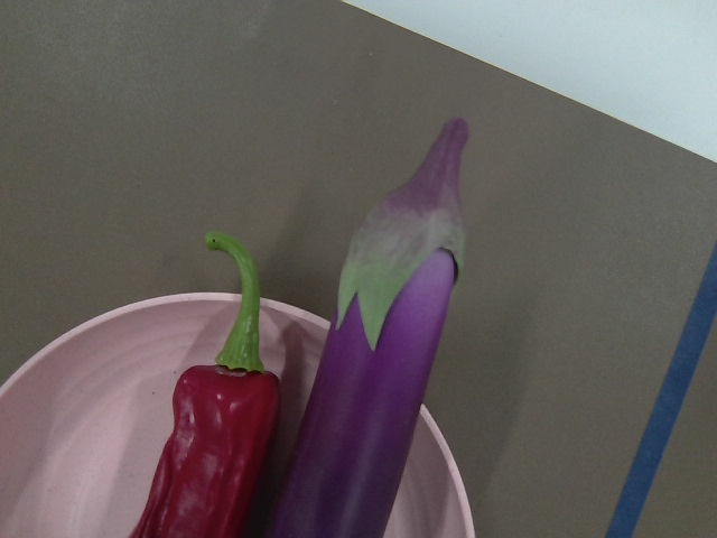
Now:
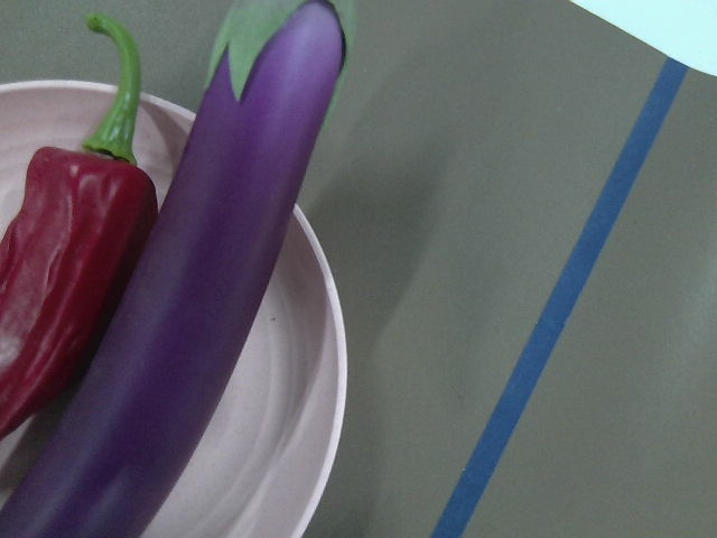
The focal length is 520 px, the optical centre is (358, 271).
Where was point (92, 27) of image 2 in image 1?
[212, 247]
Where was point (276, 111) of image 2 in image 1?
[406, 353]
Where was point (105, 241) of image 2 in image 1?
[253, 456]
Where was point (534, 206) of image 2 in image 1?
[624, 341]
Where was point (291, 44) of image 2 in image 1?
[416, 294]
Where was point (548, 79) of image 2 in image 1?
[627, 211]
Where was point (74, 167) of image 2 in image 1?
[219, 394]
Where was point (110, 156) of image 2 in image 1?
[244, 372]
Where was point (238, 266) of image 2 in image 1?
[380, 485]
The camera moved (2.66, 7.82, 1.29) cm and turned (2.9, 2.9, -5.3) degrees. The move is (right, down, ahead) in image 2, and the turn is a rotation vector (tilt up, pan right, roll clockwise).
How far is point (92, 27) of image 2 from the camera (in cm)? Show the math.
Match in image 1: (212, 247)
Lens distortion: small
Corrected for the turn = (212, 247) rotated by (-2.9, -2.9, 5.3) degrees = (185, 258)
Disparity in y = 258 − 27 = 231 px
Pixels from centre = 258 − 271 = -13 px
Depth = (focal length × move down − pixels from centre × move ahead) ÷ disparity = (520 × 7.82 − (-13) × 1.29) ÷ 231 = (4066.4 − (-16.77)) ÷ 231 = 4083.17 ÷ 231 = 17.7 cm
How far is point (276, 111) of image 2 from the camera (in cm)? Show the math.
Match in image 1: (406, 353)
Lens distortion: small
Corrected for the turn = (406, 353) rotated by (-2.9, -2.9, 5.3) degrees = (371, 383)
Disparity in y = 383 − 111 = 272 px
Pixels from centre = 383 − 271 = 112 px
Depth = (focal length × move down − pixels from centre × move ahead) ÷ disparity = (520 × 7.82 − 112 × 1.29) ÷ 272 = (4066.4 − 144.48) ÷ 272 = 3921.92 ÷ 272 = 14.4 cm
